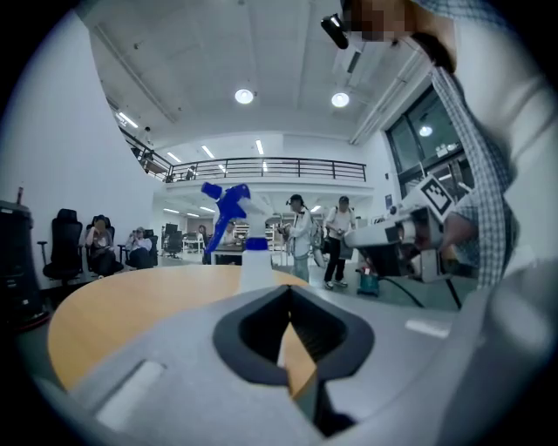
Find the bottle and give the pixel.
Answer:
(256,269)

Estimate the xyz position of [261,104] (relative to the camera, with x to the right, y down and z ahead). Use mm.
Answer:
(-621, -3678, 3281)

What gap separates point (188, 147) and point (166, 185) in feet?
7.015

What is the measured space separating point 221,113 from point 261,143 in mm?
1785

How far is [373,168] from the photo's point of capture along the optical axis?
10.339 feet

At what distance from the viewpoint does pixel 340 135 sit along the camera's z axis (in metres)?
3.439

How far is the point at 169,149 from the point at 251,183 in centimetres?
424.8

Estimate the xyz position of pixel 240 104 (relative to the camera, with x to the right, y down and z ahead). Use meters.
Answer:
(-1.269, -3.660, 3.187)

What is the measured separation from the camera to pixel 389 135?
2549mm

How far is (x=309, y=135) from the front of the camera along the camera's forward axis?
365.3cm

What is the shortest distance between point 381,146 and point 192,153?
6.759 metres

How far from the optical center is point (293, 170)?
3.835m

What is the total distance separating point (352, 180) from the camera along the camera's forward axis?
3368 mm

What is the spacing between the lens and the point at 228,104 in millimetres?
3139

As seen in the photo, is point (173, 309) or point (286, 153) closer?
point (173, 309)

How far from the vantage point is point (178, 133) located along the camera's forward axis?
3.310 m

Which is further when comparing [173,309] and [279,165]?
[279,165]

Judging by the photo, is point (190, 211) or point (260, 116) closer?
point (260, 116)
